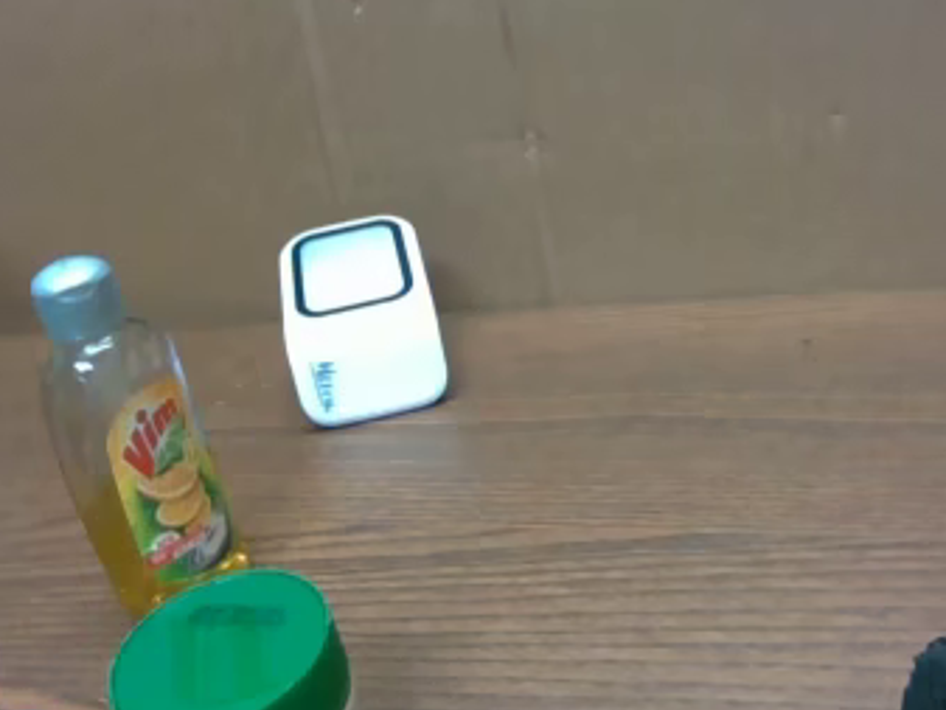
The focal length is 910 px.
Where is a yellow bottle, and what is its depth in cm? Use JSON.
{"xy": [127, 439], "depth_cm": 36.8}
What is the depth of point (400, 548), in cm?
42.8
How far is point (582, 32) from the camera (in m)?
0.56
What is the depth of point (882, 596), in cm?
34.6
